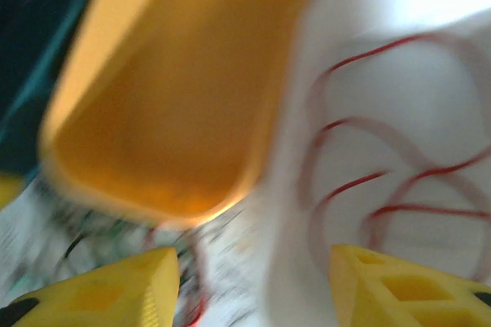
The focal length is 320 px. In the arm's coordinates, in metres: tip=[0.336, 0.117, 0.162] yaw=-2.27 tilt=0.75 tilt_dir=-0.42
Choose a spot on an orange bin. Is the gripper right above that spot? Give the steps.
Orange bin: pixel (160, 122)
Where the gripper would land: (302, 243)
Offset right in the picture ≈ -0.117 m
Offset up in the picture ≈ 0.102 m
Picture right, in the arm's axes = (cos(yaw), sin(yaw)) = (cos(-2.27), sin(-2.27)) = (-0.644, -0.765)
Picture up, in the arm's axes = (-sin(yaw), cos(yaw)) = (0.765, -0.644)
Move = offset right × picture right + offset up × picture up = -0.117 × (-0.644, -0.765) + 0.102 × (0.765, -0.644) = (0.153, 0.024) m
Target = tip + move = (0.336, 0.117) + (0.153, 0.024) = (0.489, 0.141) m
Length of the move = √(0.153² + 0.024²) = 0.155 m
Lined up (within 0.02 m)? 0.155 ≥ 0.02, so no
